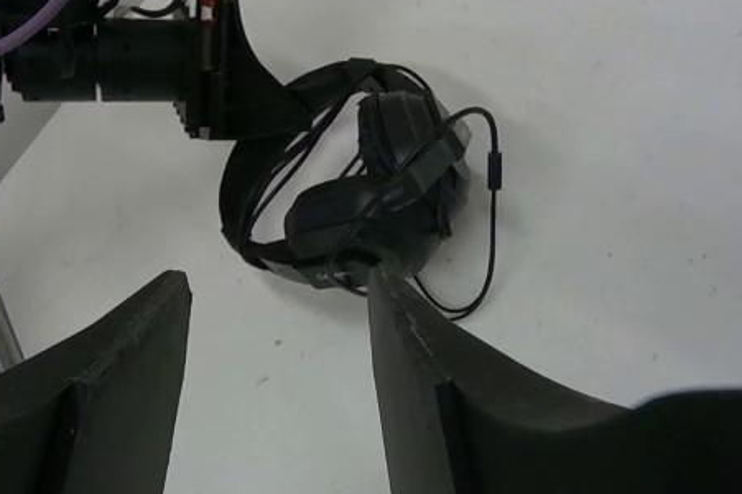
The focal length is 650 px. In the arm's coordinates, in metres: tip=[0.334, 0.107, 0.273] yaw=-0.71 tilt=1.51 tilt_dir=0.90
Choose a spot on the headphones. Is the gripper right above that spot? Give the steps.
Headphones: pixel (356, 186)
Going straight down, the gripper lands at: (564, 485)
Gap right in the image ≈ -0.054 m
Gap up in the image ≈ 0.144 m
Image right, in the arm's axes = (cos(yaw), sin(yaw)) = (cos(-0.71), sin(-0.71)) = (0.758, -0.652)
Image up, in the arm's axes = (-sin(yaw), cos(yaw)) = (0.652, 0.758)
Move = gap right × image right + gap up × image up = -0.054 × (0.758, -0.652) + 0.144 × (0.652, 0.758) = (0.053, 0.144) m
Goal = tip + move = (0.334, 0.107) + (0.053, 0.144) = (0.387, 0.251) m
Length of the move = √(0.053² + 0.144²) = 0.153 m
Lined up (within 0.02 m)? 0.153 ≥ 0.02, so no
